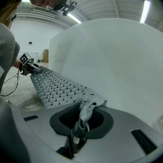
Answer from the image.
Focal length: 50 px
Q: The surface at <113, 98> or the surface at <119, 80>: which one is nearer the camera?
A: the surface at <119, 80>
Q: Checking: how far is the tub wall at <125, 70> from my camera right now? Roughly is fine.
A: 17 centimetres
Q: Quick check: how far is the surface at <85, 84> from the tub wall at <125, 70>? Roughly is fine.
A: 25 centimetres
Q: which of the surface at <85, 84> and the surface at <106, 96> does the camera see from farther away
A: the surface at <85, 84>
